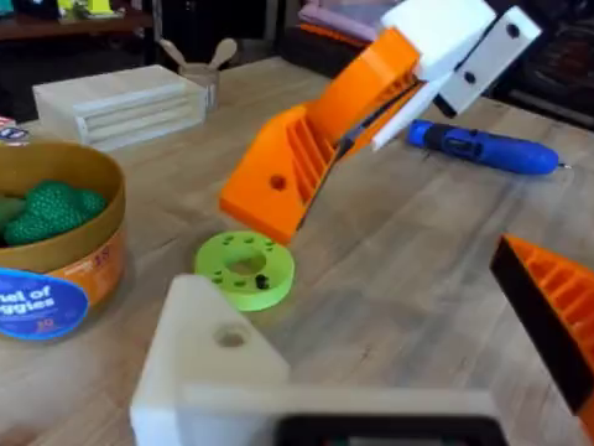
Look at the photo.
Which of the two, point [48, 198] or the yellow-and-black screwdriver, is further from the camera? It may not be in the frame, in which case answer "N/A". N/A
What is the distance between the camera and point [21, 82]? around 2.481 m
Give me the range from the camera to the blue screwdriver. It may not be in the frame, in which case answer "N/A". around 0.637 m
closer one? point [484, 224] / point [167, 130] point [484, 224]
